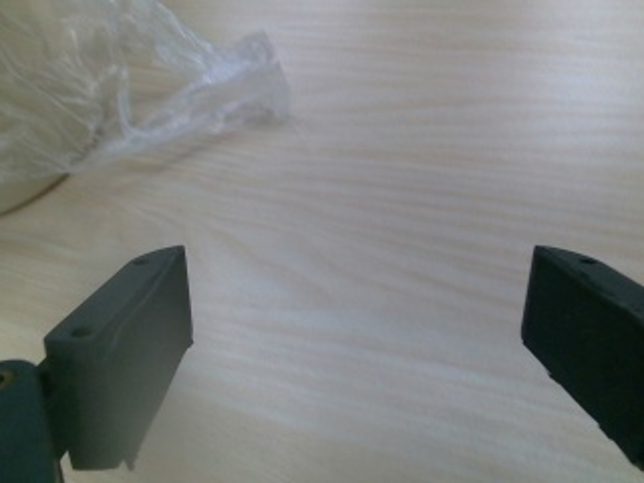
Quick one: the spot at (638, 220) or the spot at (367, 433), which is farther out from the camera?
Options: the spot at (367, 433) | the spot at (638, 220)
the spot at (638, 220)
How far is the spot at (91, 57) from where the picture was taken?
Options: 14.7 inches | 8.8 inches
8.8 inches
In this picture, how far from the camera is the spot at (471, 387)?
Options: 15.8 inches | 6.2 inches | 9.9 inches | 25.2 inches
6.2 inches
